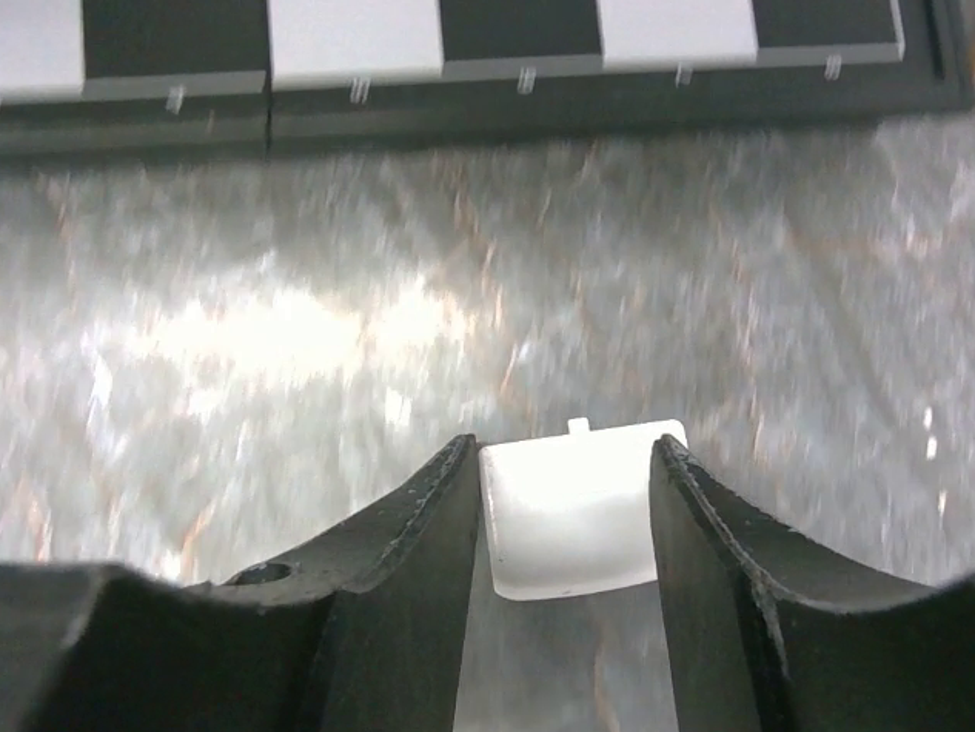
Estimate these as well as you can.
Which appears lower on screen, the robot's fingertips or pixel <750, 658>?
pixel <750, 658>

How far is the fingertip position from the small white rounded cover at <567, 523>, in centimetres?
1.7 cm

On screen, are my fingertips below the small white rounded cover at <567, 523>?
no

